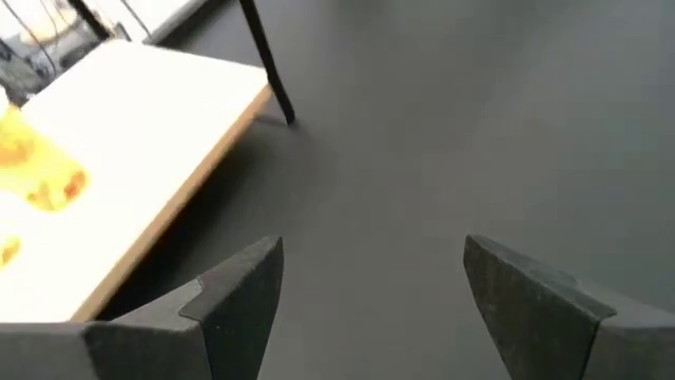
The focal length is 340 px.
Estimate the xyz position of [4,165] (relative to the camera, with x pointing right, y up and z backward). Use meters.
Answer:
(-0.179, 0.015, -0.181)

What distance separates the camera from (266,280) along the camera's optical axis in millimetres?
90

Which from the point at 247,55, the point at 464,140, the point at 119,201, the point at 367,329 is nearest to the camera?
the point at 367,329

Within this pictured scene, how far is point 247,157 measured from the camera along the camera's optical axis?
0.270m

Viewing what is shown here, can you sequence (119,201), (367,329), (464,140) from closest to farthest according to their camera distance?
(367,329), (119,201), (464,140)

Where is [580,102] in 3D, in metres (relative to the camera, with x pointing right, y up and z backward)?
(0.172, 0.065, -0.243)

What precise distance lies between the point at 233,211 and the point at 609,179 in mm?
244

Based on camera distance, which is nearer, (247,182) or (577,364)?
(577,364)

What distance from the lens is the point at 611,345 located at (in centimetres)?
5.4

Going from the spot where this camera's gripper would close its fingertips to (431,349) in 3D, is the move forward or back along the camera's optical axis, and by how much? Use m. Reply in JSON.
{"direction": "forward", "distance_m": 0.063}

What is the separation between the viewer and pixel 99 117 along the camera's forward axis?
25.7 cm

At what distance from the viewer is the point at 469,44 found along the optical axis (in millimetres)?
300

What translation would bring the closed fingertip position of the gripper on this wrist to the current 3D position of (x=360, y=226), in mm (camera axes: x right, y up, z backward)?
(2, -2, -109)

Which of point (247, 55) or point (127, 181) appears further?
point (247, 55)

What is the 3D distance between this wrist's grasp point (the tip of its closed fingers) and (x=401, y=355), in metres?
0.092

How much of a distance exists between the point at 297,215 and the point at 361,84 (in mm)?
134

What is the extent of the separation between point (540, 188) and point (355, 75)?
17.6 centimetres

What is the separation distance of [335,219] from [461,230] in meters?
0.078

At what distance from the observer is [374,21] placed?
1.131 ft

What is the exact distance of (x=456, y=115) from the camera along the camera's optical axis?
0.256m

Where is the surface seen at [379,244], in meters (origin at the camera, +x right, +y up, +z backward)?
(0.024, -0.031, -0.209)

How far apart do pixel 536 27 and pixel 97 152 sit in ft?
1.200

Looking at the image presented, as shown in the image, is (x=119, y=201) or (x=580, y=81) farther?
(x=580, y=81)

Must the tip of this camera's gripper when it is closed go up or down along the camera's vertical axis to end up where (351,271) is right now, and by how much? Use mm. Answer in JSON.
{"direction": "down", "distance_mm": 27}

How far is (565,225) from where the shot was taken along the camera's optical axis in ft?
0.642

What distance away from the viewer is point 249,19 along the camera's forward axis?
0.209 m

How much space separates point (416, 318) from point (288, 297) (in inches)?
2.89
